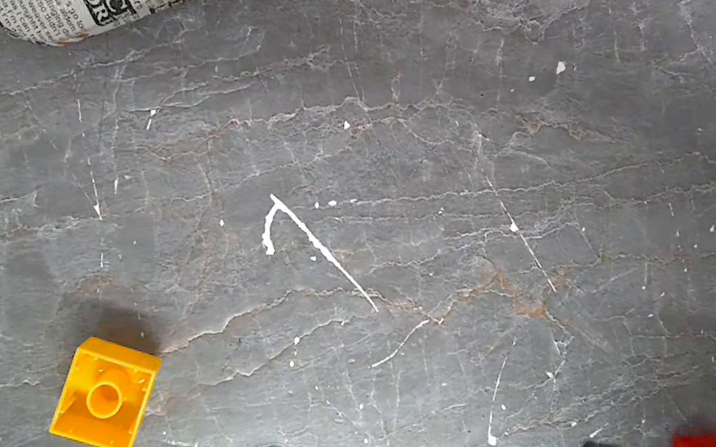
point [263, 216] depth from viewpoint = 24.7 cm
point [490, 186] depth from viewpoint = 26.9 cm
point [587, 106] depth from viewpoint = 27.9 cm
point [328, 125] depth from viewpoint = 25.2 cm
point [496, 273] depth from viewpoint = 27.1 cm
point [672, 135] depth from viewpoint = 28.9 cm
